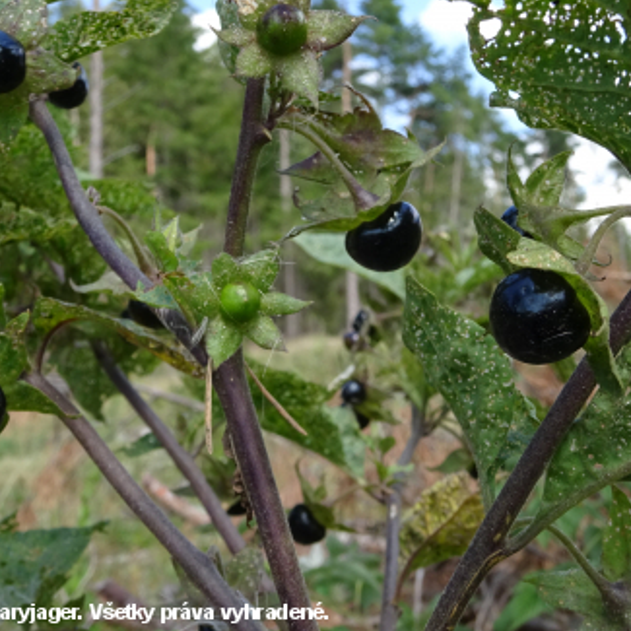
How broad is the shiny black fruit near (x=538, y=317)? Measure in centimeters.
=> Around 1.6 cm.
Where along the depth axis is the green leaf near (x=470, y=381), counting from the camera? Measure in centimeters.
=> Around 19.6 cm.
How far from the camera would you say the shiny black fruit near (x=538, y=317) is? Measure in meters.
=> Around 0.158 m.
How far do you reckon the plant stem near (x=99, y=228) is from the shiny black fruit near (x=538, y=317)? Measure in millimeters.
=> Around 87 mm.
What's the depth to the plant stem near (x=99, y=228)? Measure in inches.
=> Around 7.8 in.
